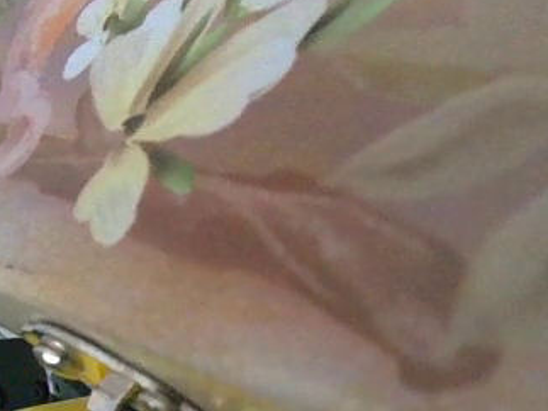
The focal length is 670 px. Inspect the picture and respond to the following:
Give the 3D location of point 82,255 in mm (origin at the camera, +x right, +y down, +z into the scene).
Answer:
(-28, 7, 95)

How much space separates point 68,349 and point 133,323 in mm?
17

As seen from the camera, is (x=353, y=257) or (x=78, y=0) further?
(x=78, y=0)

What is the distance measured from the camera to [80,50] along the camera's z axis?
12.7 cm

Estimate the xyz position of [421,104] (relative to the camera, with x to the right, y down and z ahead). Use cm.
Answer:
(1.6, -1.1, 7.4)

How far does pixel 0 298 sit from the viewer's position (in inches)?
4.21

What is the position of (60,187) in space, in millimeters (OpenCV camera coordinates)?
(-35, -3, 107)

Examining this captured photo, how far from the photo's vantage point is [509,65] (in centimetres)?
7.1

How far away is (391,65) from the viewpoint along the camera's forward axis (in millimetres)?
80

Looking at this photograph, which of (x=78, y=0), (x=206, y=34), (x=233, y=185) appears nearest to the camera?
(x=233, y=185)

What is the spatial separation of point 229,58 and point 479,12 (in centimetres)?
3.6

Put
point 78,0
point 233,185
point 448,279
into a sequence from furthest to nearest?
point 78,0 > point 233,185 > point 448,279

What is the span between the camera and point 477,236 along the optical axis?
6.4 cm

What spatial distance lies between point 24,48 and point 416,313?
0.11 meters

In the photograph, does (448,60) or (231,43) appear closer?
(448,60)

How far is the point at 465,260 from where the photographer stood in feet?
0.21

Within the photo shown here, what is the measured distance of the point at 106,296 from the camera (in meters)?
0.09

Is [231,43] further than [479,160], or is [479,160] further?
[231,43]

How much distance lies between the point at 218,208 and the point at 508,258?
1.45 inches

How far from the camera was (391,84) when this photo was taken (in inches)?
3.08

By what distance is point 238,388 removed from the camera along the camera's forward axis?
71 mm

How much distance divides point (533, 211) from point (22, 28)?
0.12 metres
